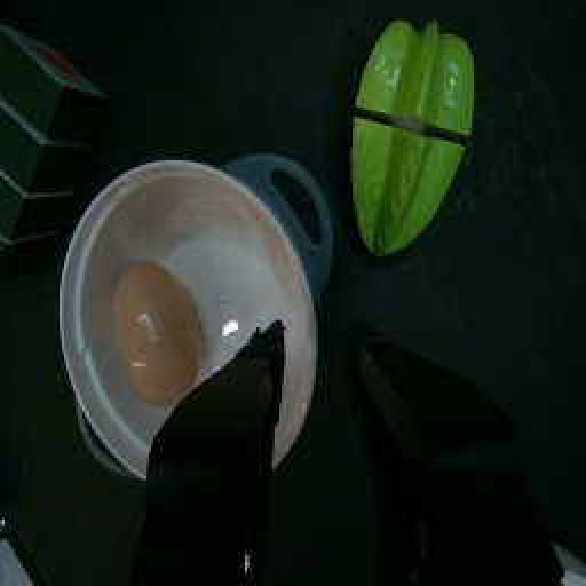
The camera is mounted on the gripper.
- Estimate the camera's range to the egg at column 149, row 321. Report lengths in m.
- 0.164 m
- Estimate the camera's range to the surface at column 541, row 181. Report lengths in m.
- 0.177 m
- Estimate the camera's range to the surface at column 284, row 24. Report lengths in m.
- 0.180 m
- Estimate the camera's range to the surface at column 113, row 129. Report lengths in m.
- 0.196 m
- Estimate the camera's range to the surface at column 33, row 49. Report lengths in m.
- 0.161 m
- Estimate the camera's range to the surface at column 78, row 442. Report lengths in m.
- 0.230 m
